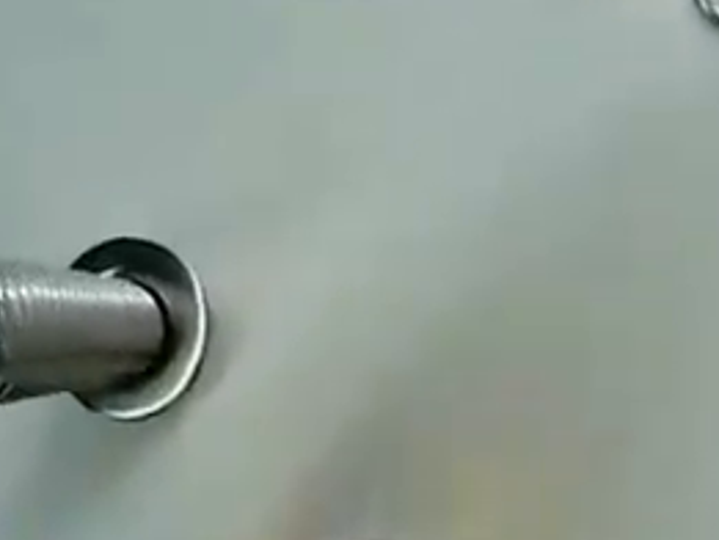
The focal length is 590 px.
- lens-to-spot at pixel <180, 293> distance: 114 millimeters
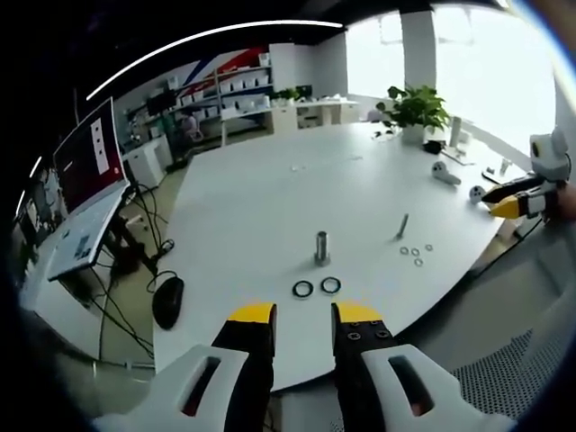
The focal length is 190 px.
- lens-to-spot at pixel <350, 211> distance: 455 millimeters
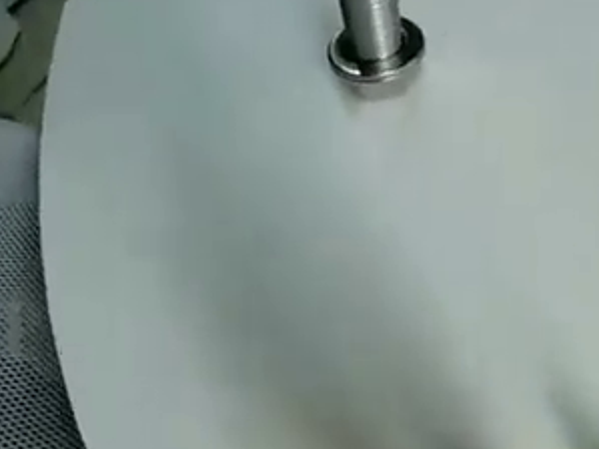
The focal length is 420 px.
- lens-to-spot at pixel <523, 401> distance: 107 millimeters
